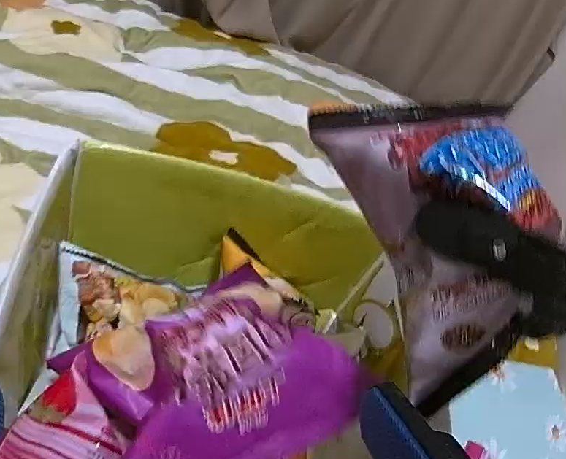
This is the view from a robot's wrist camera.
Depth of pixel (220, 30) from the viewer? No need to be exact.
about 1.09 m
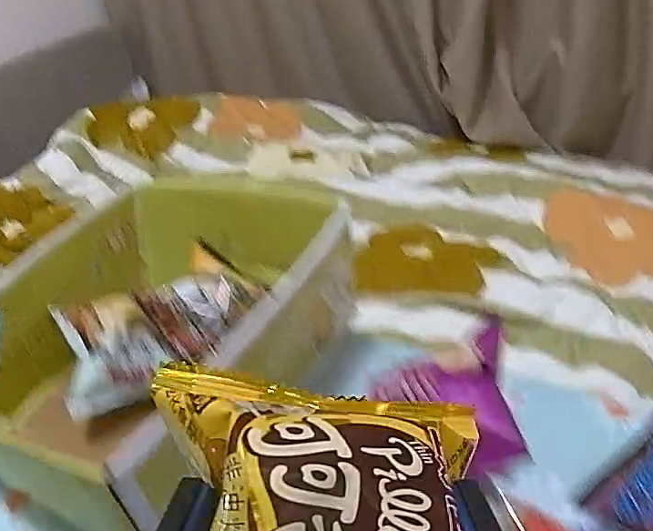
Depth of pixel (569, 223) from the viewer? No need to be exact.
about 0.94 m
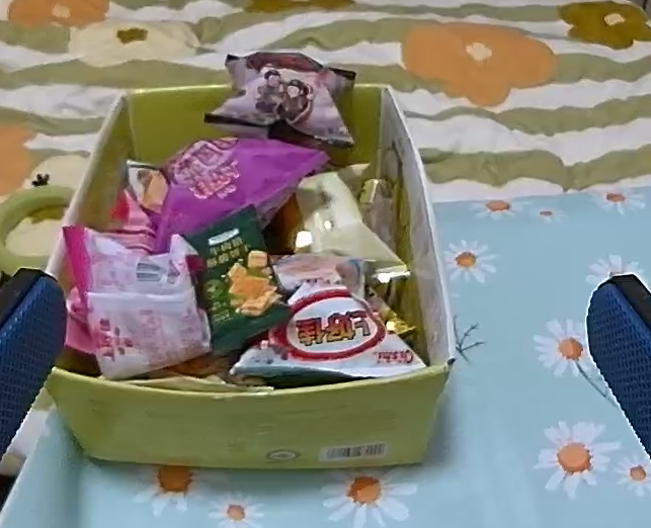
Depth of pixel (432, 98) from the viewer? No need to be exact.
about 1.06 m
